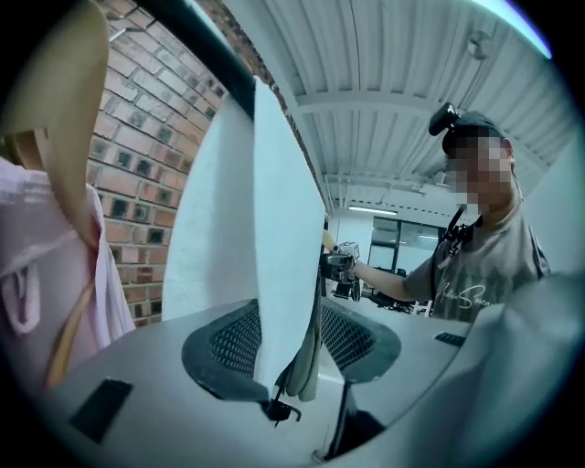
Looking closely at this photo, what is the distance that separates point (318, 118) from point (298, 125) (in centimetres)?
54.0

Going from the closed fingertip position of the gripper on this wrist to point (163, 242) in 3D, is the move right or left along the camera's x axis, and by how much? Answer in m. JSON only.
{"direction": "left", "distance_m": 0.409}

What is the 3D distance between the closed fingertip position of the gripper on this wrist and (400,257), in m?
5.139

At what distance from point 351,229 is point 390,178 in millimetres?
2074

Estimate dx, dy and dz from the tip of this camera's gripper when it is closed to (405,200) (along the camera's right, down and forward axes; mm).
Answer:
(3197, -913, 3033)

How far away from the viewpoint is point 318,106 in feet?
3.530

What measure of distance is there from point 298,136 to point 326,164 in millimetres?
1437

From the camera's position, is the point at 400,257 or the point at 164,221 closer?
the point at 164,221

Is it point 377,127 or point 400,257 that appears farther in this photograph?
point 400,257

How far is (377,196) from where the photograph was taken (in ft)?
10.915

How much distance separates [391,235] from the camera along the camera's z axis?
12.732ft

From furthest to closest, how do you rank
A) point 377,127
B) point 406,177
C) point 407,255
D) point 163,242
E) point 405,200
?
point 407,255, point 405,200, point 406,177, point 377,127, point 163,242

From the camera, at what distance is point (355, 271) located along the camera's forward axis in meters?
0.485

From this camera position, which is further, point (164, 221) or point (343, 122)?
point (343, 122)

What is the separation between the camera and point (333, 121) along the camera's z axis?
4.671ft

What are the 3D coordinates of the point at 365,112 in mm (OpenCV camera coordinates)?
(855, -1356, 1168)

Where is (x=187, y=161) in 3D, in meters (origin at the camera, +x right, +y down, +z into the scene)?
(-0.350, -0.240, 0.378)

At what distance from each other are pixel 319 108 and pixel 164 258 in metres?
1.674

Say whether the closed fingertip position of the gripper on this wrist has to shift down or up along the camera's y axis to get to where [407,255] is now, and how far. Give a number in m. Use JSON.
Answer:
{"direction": "down", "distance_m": 0.729}

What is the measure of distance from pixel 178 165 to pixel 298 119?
126.5 centimetres

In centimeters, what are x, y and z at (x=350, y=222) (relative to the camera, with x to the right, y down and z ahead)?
(188.0, -27.8, 409.3)

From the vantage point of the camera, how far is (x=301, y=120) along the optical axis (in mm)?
1200

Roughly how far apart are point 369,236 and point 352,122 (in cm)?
340.0

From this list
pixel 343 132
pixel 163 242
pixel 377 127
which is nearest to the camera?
pixel 163 242

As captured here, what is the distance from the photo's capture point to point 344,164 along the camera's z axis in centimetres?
231.8

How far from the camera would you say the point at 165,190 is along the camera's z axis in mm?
332

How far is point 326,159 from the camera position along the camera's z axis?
2.316 metres
